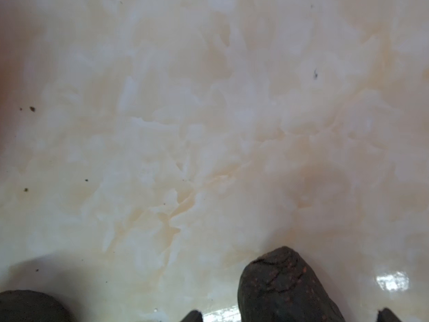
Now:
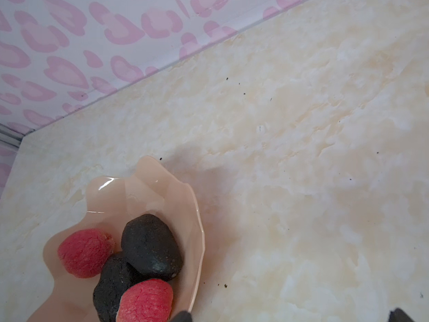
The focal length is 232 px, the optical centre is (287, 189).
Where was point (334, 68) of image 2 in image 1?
out of view
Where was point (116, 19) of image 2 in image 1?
out of view
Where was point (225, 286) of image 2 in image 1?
[31, 109]
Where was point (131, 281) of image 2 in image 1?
out of view
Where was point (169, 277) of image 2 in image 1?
out of view
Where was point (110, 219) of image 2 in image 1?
out of view
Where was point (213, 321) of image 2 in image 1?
[24, 162]
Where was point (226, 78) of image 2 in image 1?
out of view
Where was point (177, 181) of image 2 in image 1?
out of view
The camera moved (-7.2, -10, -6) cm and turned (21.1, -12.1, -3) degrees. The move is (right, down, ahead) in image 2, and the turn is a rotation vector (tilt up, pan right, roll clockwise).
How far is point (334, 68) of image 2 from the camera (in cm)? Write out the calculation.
In image 1: out of view, so can't triangulate
Depth ≈ 33.1 cm
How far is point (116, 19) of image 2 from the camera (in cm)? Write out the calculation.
In image 1: out of view, so can't triangulate
Depth ≈ 42.1 cm
